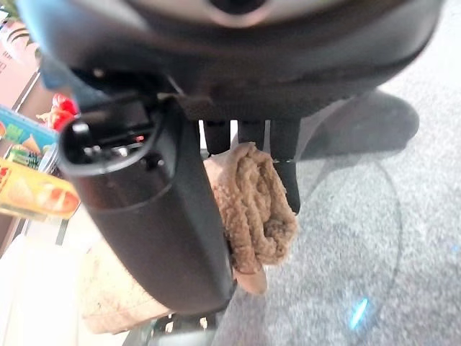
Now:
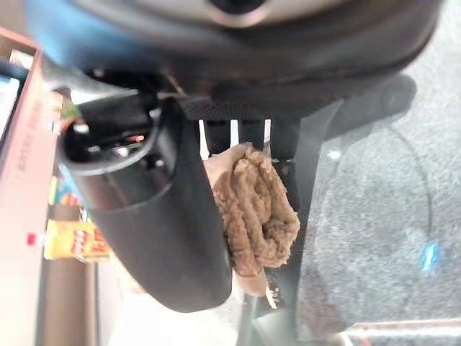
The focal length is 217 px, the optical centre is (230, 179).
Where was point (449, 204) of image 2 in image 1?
[420, 261]
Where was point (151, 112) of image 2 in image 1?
moved
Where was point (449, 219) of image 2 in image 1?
[416, 279]
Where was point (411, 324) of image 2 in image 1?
out of view
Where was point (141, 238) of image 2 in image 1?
on the gripper
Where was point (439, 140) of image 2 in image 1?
[426, 189]
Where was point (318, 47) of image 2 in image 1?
on the gripper
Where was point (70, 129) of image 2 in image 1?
on the gripper
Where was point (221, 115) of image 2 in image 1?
on the gripper
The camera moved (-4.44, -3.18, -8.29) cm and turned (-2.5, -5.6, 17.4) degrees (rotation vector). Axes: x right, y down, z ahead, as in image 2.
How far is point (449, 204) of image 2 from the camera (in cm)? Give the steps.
In image 1: (420, 261)
Lens distortion: small
With the camera's turn undone = (420, 261) rotated by (2.5, 5.6, -17.4) degrees = (475, 189)
Parallax in x = 475 - 449 = 26 px
Pixels from centre = 475 - 230 = 245 px
Depth = (focal length * move right - pixels from centre * move ahead) / parallax = (217 * (-4.44) - 245 * (-8.29)) / 26 = (-963.48 - (-2031.05)) / 26 = 1067.57 / 26 = 41.1 cm
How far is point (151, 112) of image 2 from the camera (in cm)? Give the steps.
In image 1: it moved, so can't triangulate
Depth by eye: about 6.1 cm
